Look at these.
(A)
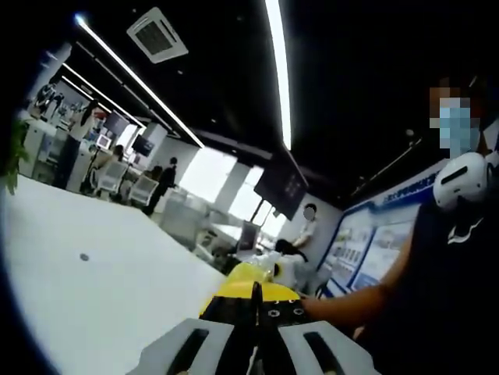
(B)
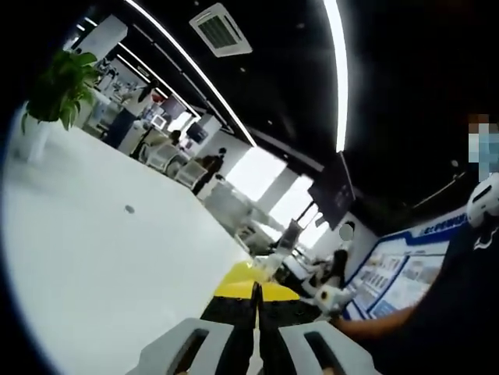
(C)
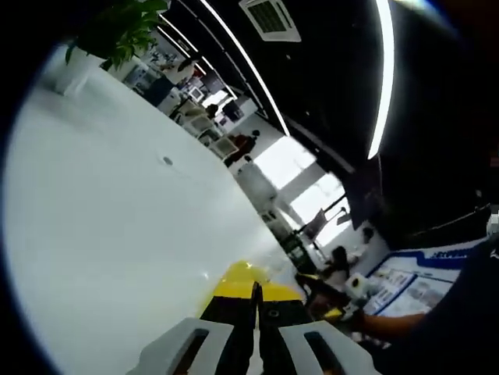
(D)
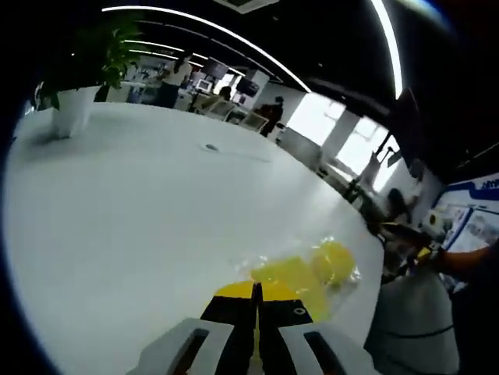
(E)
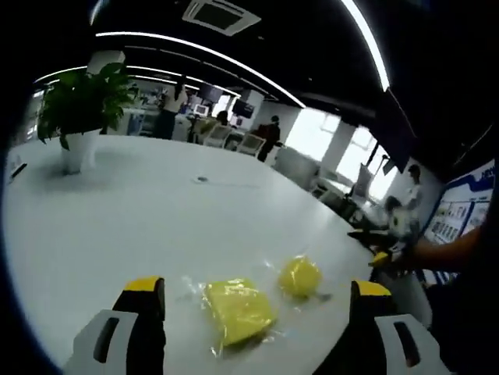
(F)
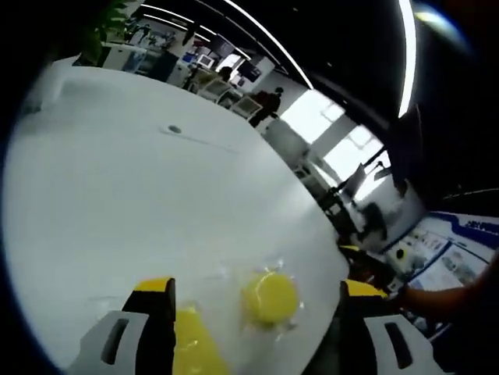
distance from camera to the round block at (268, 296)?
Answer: From the viewpoint of this photo, the round block at (268, 296) is 0.2 m away.
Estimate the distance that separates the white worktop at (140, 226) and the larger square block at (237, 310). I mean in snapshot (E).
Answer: Between the white worktop at (140, 226) and the larger square block at (237, 310), the distance is 0.2 m.
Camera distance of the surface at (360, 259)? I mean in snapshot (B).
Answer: The photo places the surface at (360, 259) at a depth of 3.7 m.
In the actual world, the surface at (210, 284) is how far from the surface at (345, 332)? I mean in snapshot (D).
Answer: A string stretched from the surface at (210, 284) to the surface at (345, 332) would measure 0.2 m.
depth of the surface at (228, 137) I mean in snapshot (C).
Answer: In camera coordinates, the surface at (228, 137) has a depth of 3.0 m.
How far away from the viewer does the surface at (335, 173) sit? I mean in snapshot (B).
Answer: The surface at (335, 173) has a depth from the camera of 1.0 m.
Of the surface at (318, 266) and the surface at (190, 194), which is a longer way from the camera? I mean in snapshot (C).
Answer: Between the surface at (318, 266) and the surface at (190, 194), the one lying at greater depth is the surface at (318, 266).
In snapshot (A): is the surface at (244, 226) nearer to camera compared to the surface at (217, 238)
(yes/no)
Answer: yes
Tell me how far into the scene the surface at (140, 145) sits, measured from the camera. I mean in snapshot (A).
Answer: Measured from the camera, the surface at (140, 145) is 2.7 m away.
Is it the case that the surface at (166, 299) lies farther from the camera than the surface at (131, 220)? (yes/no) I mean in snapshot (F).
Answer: no
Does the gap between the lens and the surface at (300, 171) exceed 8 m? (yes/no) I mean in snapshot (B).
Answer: no
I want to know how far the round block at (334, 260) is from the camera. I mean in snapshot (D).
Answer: The round block at (334, 260) appears at a camera distance of 0.2 m.
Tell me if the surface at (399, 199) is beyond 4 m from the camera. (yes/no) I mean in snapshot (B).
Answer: no
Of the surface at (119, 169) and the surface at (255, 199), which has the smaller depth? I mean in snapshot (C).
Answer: Measured from the camera, the closer of the surface at (119, 169) and the surface at (255, 199) is the surface at (119, 169).
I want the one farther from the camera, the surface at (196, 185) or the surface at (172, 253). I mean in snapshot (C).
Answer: Comparing how far the surface at (196, 185) and the surface at (172, 253) are from the camera, the farther is the surface at (196, 185).
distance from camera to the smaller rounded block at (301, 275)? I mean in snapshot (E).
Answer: The estimated depth of the smaller rounded block at (301, 275) from the camera is 0.3 m.
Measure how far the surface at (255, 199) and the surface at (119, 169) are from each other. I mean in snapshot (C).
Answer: distance from the surface at (255, 199) to the surface at (119, 169) is roughly 1.5 m
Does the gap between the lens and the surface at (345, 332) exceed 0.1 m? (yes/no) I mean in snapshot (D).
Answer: yes
